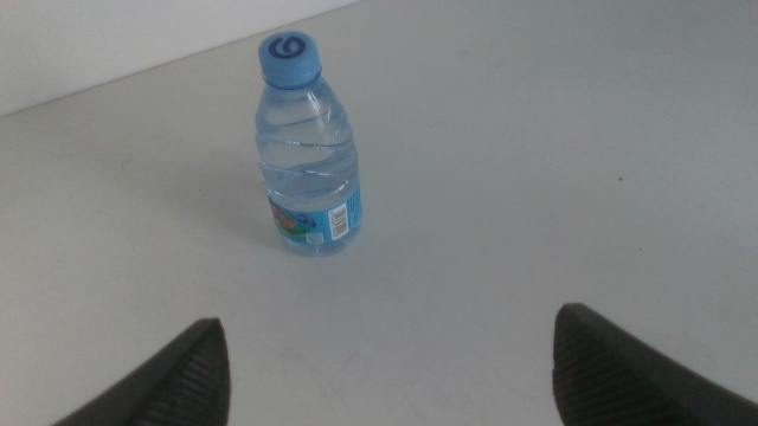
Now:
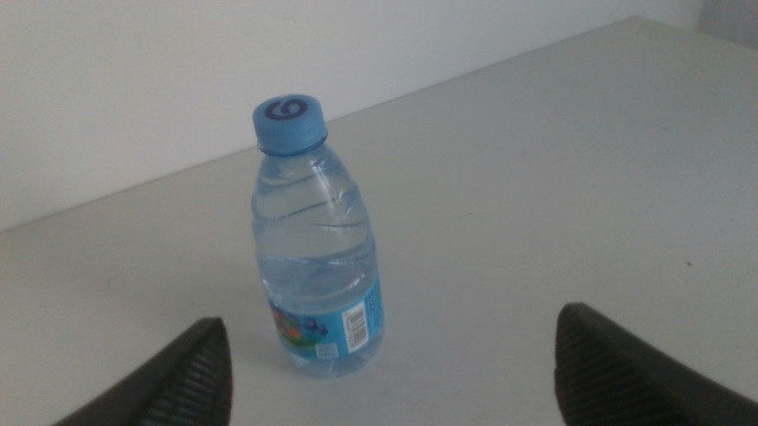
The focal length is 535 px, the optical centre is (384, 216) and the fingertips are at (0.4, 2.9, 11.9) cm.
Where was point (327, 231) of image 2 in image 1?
[318, 150]
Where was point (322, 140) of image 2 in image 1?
[317, 75]
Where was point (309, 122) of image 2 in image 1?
[307, 61]
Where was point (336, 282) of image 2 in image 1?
[325, 188]
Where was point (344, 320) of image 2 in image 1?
[329, 216]
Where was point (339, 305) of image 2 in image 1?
[326, 206]
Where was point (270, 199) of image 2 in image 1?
[272, 123]
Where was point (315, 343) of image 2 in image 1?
[306, 232]
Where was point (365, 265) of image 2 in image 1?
[349, 175]
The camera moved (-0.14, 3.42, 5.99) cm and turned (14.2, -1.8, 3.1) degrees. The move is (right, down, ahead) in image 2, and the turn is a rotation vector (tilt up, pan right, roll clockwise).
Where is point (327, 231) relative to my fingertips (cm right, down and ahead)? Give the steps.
Same point in image 1: (318, 150)
Lens distortion: small
Corrected for the turn = (318, 150) rotated by (-14.2, 1.8, -3.1) degrees = (335, 286)
Parallax in y = 286 − 231 = 55 px
Pixels from centre = 286 − 216 = 70 px
Depth = (focal length × move down − pixels from centre × move ahead) ÷ parallax = (535 × 3.42 − 70 × 5.99) ÷ 55 = (1829.7 − 419.3) ÷ 55 = 1410.4 ÷ 55 = 25.6 cm
Right of the camera = (x − centre x) × depth ÷ focal length = (327 − 384) × 25.6 ÷ 535 = -2.7 cm
Down from the camera = (y − centre y) × depth ÷ focal length = (231 − 216) × 25.6 ÷ 535 = 0.7 cm
From the fingertips = (right, down, depth) − fingertips = (-2.7, 0.7, 25.6) − (0.4, 2.9, 11.9) = (-3.1, -2.2, 13.7) cm
Is that point where the fingertips would close? no
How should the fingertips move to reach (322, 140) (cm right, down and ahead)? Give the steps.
Same point in image 1: (317, 75)
Lens distortion: small
Corrected for the turn = (317, 75) rotated by (-14.2, 1.8, -3.1) degrees = (332, 214)
Parallax in y = 214 − 140 = 74 px
Pixels from centre = 214 − 216 = -2 px
Depth = (focal length × move down − pixels from centre × move ahead) ÷ parallax = (535 × 3.42 − (-2) × 5.99) ÷ 74 = (1829.7 − (-11.98)) ÷ 74 = 1841.68 ÷ 74 = 24.9 cm
Right of the camera = (x − centre x) × depth ÷ focal length = (322 − 384) × 24.9 ÷ 535 = -2.9 cm
Down from the camera = (y − centre y) × depth ÷ focal length = (140 − 216) × 24.9 ÷ 535 = -3.5 cm
From the fingertips = (right, down, depth) − fingertips = (-2.9, -3.5, 24.9) − (0.4, 2.9, 11.9) = (-3.3, -6.4, 13.0) cm
Is that point where the fingertips would close? no
